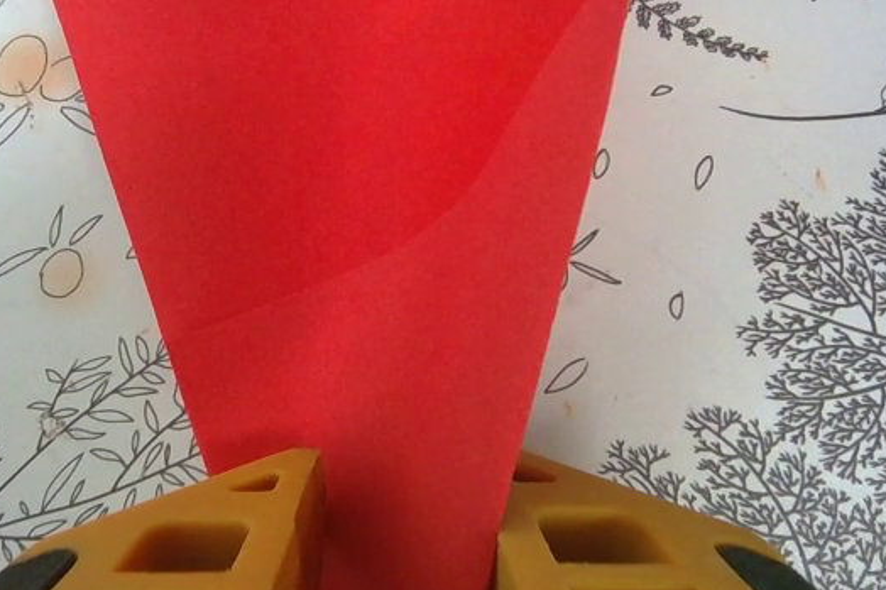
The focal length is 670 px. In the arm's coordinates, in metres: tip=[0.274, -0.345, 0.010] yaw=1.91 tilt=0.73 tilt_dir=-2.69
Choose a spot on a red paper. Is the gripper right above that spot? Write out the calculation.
Red paper: at (344, 31)
Where the gripper would land: (393, 478)
Error right in the picture ≈ -0.007 m
Error up in the picture ≈ 0.068 m
Picture right, in the arm's axes = (cos(yaw), sin(yaw)) = (cos(1.91), sin(1.91)) = (-0.333, 0.943)
Picture up, in the arm's axes = (-sin(yaw), cos(yaw)) = (-0.943, -0.333)
Move = error right × picture right + error up × picture up = -0.007 × (-0.333, 0.943) + 0.068 × (-0.943, -0.333) = (-0.062, -0.029) m
Goal = tip + move = (0.274, -0.345) + (-0.062, -0.029) = (0.212, -0.374) m
Distance to move = √((-0.062)² + (-0.029)²) = 0.068 m
Lined up (within 0.02 m)? 0.068 ≥ 0.02, so no
